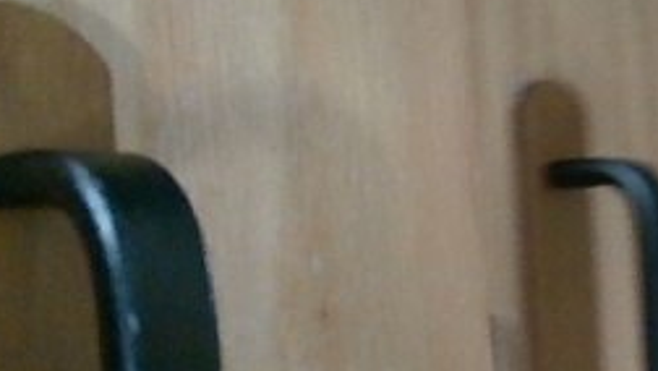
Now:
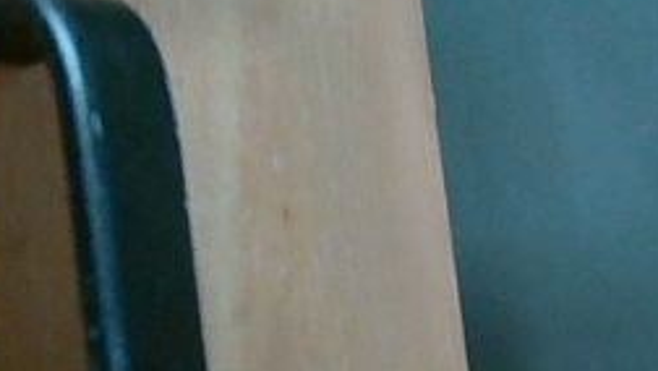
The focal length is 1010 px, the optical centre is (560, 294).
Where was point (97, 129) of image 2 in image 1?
moved
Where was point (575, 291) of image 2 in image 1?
out of view
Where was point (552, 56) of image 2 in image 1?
out of view
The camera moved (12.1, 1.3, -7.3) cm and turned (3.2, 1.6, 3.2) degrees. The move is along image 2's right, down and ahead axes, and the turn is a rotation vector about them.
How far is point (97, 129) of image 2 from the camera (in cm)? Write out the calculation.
In image 1: it moved, so can't triangulate
Depth by eye ≈ 11.6 cm
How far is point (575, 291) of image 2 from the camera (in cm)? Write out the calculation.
In image 1: out of view, so can't triangulate
Depth by eye ≈ 40.1 cm
